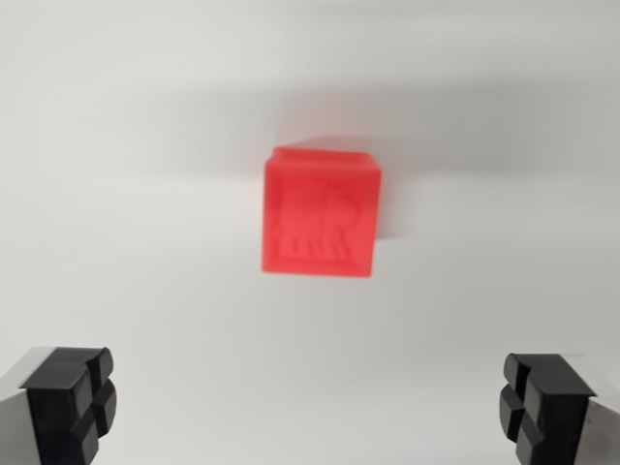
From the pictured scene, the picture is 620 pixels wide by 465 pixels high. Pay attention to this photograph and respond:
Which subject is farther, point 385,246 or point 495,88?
point 385,246

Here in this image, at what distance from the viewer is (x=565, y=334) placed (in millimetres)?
299

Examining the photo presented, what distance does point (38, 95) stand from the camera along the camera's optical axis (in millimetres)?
264

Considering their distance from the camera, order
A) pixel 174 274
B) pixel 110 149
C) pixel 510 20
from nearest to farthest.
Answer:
pixel 510 20 < pixel 110 149 < pixel 174 274

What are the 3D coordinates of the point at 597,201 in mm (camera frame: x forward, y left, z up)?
(275, -155, 18)

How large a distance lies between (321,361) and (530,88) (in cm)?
19.7

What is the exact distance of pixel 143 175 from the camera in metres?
0.28

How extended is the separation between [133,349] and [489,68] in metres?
0.26

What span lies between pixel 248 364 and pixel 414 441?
0.396 feet

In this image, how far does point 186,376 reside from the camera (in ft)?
1.03

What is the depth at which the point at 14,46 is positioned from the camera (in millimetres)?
257

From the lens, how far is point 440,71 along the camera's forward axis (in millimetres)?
256

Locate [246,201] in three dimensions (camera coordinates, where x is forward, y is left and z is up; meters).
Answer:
(0.279, 0.040, 0.018)

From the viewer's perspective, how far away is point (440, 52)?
253 mm

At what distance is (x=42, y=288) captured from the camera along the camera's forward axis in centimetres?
29.7

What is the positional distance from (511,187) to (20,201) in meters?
0.28

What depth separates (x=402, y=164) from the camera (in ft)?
0.89

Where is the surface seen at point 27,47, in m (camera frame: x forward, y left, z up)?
(0.257, 0.151, 0.097)

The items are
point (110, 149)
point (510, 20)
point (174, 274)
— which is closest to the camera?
point (510, 20)

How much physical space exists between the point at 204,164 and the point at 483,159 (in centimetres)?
15.4

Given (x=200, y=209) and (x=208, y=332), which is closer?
(x=200, y=209)

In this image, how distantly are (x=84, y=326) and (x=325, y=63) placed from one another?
21.3 centimetres

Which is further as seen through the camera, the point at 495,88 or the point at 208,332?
the point at 208,332
